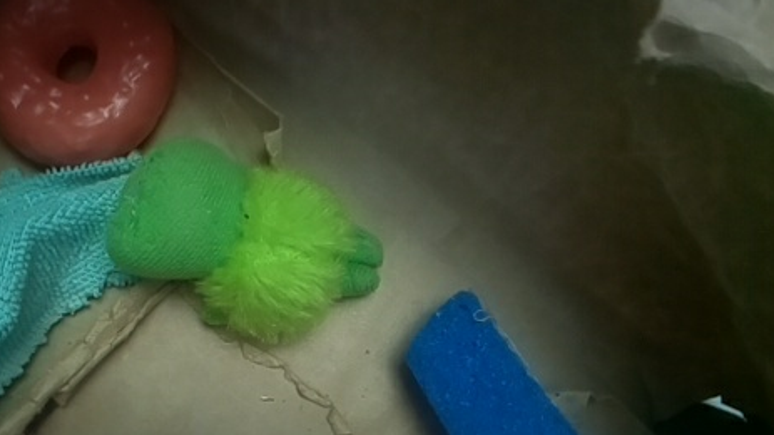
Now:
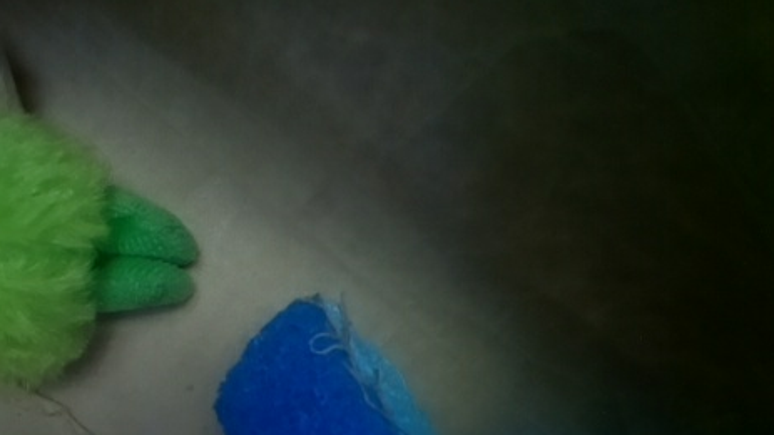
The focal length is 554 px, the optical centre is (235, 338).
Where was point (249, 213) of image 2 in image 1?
[412, 242]
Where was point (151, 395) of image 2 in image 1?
[346, 353]
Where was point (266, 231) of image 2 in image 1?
[422, 254]
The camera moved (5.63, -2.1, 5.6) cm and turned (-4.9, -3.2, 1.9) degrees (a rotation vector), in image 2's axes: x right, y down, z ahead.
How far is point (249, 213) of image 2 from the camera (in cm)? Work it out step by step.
Match in image 1: (412, 242)
Lens distortion: small
Without the rotation = (412, 242) rotated by (4.9, 3.2, -1.9) degrees = (446, 183)
Shift in x = 446 − 249 = 197 px
Pixels from centre = 446 − 235 = 211 px
Depth = (focal length × move right − pixels from centre × move ahead) / shift = (554 × 5.63 − 211 × 5.6) / 197 = (3119.02 − 1181.6) / 197 = 1937.42 / 197 = 9.8 cm
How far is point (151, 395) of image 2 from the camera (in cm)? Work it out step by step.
Match in image 1: (346, 353)
Lens distortion: small
Without the rotation = (346, 353) rotated by (4.9, 3.2, -1.9) degrees = (378, 301)
Shift in x = 378 − 151 = 227 px
Pixels from centre = 378 − 235 = 143 px
Depth = (focal length × move right − pixels from centre × move ahead) / shift = (554 × 5.63 − 143 × 5.6) / 227 = (3119.02 − 800.8) / 227 = 2318.22 / 227 = 10.2 cm
